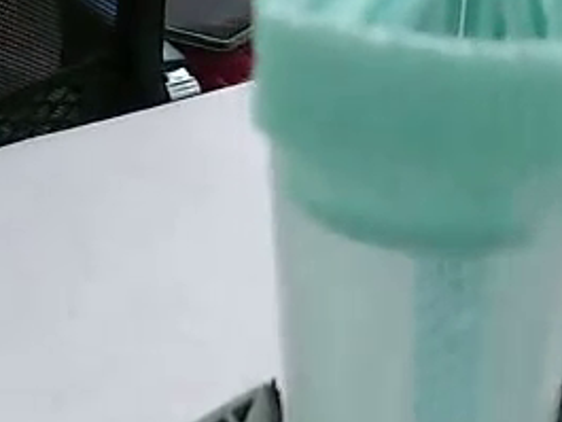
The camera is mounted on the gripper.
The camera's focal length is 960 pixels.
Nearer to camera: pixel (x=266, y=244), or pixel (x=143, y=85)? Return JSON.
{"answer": "pixel (x=266, y=244)"}
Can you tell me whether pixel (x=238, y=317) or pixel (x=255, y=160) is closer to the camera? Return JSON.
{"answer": "pixel (x=238, y=317)"}
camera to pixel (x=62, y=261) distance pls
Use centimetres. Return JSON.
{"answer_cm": 41.6}
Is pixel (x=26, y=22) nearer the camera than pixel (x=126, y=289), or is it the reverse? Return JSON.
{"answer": "pixel (x=126, y=289)"}
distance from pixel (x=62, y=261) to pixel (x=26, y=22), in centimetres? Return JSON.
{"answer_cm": 29.6}
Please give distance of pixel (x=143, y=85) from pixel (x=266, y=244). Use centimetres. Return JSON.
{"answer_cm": 36.2}
